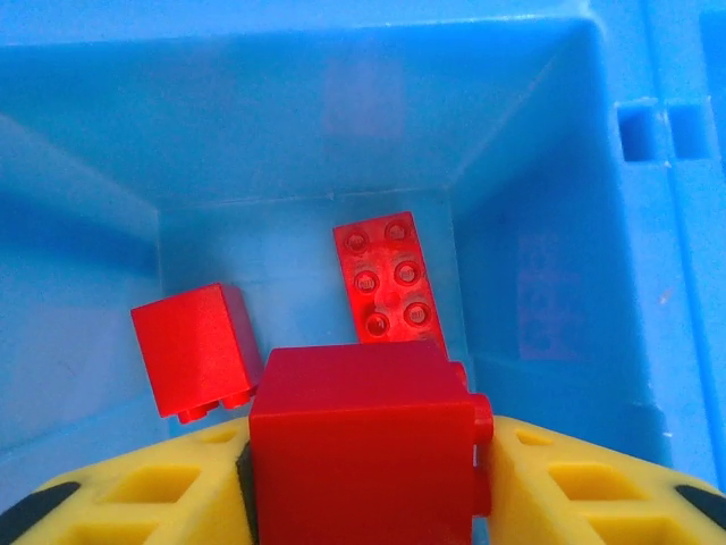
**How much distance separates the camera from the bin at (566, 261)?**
around 0.105 meters

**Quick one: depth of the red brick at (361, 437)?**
around 0.074 meters

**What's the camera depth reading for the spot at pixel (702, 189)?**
around 0.086 meters

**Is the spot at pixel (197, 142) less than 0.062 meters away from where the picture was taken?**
no

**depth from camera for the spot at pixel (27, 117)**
around 0.102 meters

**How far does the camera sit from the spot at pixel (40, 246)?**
around 0.114 meters

